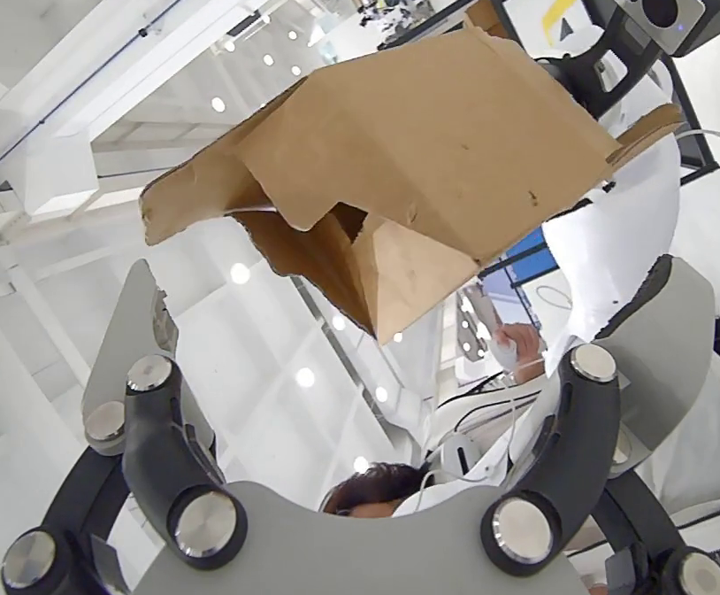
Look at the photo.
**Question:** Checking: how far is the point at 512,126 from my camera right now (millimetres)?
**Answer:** 139 mm

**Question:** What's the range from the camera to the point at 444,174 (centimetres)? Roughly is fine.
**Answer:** 12 cm

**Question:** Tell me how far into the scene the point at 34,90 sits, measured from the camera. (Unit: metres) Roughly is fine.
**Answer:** 3.32 m

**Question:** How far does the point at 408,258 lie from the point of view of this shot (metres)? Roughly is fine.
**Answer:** 0.14 m

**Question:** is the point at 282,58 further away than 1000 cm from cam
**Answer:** No

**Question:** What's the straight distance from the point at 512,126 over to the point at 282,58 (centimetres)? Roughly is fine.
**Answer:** 613 cm

